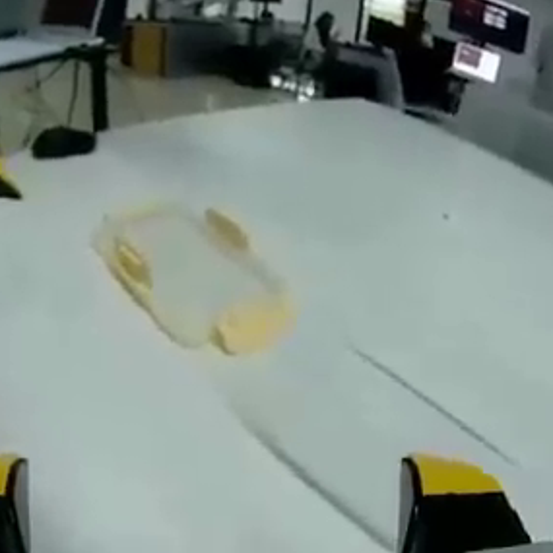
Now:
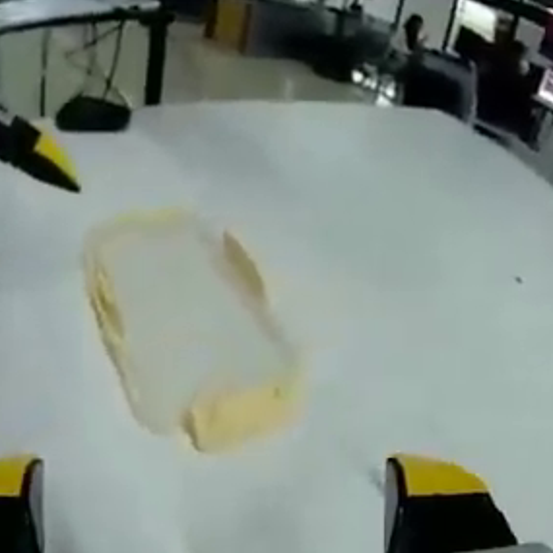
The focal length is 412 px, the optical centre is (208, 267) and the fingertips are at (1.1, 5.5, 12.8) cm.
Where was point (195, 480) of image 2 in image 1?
[228, 374]
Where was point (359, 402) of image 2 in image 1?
[341, 311]
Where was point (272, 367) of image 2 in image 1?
[267, 296]
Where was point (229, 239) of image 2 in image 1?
[212, 213]
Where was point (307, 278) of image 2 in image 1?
[277, 234]
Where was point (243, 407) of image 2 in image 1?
[256, 324]
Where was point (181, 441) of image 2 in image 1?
[212, 351]
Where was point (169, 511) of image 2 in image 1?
[219, 398]
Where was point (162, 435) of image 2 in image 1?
[195, 349]
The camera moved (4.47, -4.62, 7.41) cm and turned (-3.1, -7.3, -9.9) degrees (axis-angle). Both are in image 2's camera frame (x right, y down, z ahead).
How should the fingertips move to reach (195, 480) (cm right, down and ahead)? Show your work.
Same point in image 1: (228, 374)
Lens distortion: too large to triangulate
Depth ~ 18.8 cm
Right of the camera ~ -0.7 cm
Down from the camera ~ 10.7 cm
Offset = (right, down, depth) - fingertips = (-0.7, 10.7, 18.8) - (1.1, 5.5, 12.8) = (-1.8, 5.2, 6.0) cm
Between the fingers? no
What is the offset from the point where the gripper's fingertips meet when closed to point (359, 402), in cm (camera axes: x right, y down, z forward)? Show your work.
Same point in image 1: (341, 311)
Lens distortion: too large to triangulate
Depth ~ 23.4 cm
Right of the camera ~ 9.4 cm
Down from the camera ~ 8.4 cm
Offset = (right, down, depth) - fingertips = (9.4, 8.4, 23.4) - (1.1, 5.5, 12.8) = (8.3, 2.9, 10.6) cm
Between the fingers? no
